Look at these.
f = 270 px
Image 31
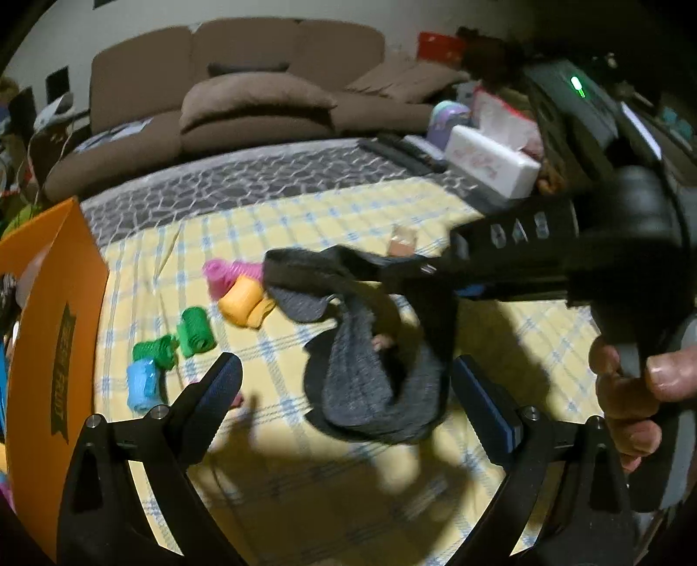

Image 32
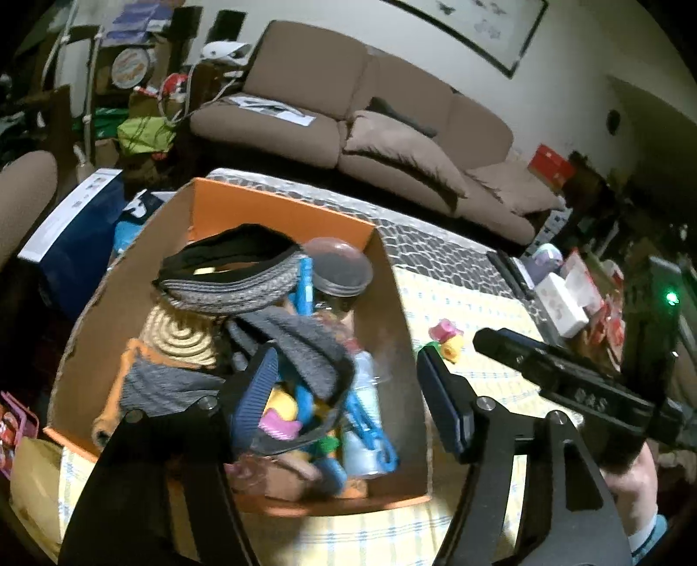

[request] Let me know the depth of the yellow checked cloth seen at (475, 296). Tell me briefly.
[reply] 19.4 in from the camera.
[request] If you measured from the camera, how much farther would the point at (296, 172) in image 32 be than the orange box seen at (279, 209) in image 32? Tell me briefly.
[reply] Roughly 25.7 in.
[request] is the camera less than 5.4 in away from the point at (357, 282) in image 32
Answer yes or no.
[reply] No.
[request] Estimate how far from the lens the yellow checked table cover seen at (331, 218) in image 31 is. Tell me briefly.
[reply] It's about 11.8 in away.
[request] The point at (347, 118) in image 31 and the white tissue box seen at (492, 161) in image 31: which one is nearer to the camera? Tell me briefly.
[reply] The white tissue box seen at (492, 161) in image 31, I think.
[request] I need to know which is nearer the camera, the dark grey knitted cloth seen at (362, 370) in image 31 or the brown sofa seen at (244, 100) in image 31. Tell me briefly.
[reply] The dark grey knitted cloth.
